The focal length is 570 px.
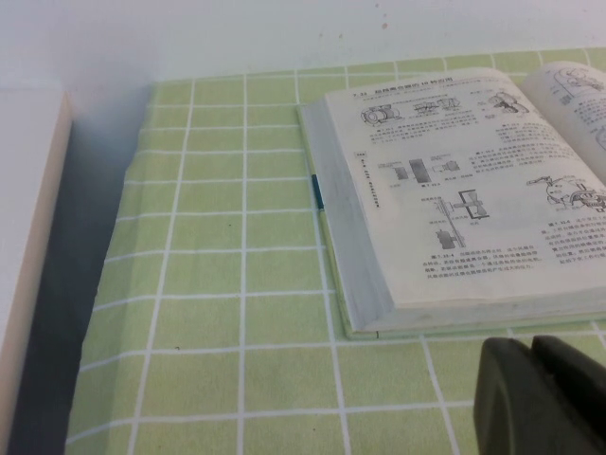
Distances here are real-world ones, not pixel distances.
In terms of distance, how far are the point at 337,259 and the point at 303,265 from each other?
0.02 metres

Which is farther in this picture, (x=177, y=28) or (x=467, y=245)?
(x=177, y=28)

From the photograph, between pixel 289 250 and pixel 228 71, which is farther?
pixel 228 71

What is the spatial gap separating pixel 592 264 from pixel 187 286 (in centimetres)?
23.6

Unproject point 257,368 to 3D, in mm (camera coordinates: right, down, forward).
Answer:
(-23, 71, 305)

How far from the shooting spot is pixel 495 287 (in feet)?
1.06

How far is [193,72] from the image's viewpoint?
56.4cm

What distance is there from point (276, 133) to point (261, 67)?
0.353 ft

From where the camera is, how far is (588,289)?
316 mm

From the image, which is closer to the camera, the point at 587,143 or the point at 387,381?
the point at 387,381

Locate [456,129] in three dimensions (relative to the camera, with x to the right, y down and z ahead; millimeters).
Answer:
(123, -83, 451)

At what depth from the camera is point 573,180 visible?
38.7cm

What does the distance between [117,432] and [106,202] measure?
413 mm

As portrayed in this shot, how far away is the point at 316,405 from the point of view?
288 mm

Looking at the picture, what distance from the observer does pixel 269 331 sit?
32.5 centimetres

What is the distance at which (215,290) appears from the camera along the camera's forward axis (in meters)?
0.35

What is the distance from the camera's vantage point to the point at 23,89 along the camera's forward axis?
1.826 feet
